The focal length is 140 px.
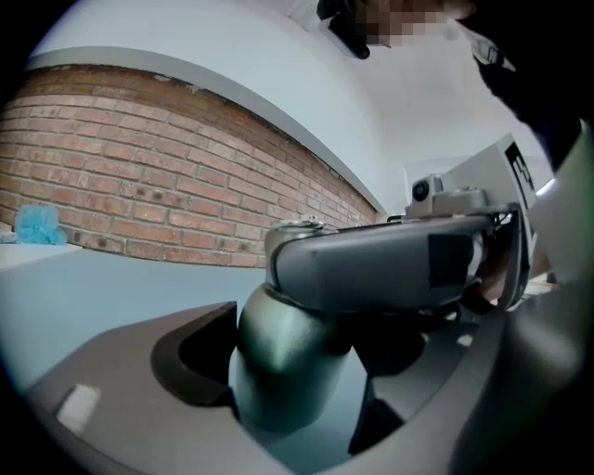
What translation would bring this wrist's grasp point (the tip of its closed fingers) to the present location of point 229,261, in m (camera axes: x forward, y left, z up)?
(0.389, 0.254, -0.037)

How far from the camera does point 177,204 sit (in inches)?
14.57

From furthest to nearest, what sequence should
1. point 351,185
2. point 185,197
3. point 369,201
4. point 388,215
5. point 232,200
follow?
point 388,215
point 369,201
point 351,185
point 232,200
point 185,197

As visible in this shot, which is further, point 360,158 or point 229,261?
point 360,158

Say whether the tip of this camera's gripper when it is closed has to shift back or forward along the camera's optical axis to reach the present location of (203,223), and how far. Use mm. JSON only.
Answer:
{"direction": "forward", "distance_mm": 321}

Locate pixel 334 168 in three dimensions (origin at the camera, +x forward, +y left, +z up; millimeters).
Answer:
(826, -248, 435)

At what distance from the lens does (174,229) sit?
0.37 metres

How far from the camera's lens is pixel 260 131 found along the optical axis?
0.54 meters

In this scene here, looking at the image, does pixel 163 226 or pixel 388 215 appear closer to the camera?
pixel 163 226

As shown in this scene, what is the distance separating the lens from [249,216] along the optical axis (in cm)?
54.1

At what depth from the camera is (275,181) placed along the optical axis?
24.08 inches

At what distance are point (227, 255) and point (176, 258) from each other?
0.18 metres

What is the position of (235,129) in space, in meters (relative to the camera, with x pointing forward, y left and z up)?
(0.464, 0.242, 0.436)

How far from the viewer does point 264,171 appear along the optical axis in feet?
1.87

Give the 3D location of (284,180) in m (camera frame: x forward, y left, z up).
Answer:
(0.645, 0.051, 0.270)

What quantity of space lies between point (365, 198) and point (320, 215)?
0.68 metres

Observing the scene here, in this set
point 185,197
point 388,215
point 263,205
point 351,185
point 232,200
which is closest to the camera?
point 185,197

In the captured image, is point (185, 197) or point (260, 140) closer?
point (185, 197)

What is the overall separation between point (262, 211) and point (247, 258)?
0.20 metres

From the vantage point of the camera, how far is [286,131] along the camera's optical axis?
572mm

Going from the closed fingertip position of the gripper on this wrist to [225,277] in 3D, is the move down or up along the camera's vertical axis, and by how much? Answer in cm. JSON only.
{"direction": "down", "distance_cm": 6.7}

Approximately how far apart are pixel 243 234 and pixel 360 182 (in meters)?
0.87

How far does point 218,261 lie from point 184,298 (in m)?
0.27

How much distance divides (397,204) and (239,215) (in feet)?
5.45

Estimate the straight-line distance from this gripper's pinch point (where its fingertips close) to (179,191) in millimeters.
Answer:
503

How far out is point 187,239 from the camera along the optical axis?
15.64 inches

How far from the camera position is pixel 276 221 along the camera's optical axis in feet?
2.05
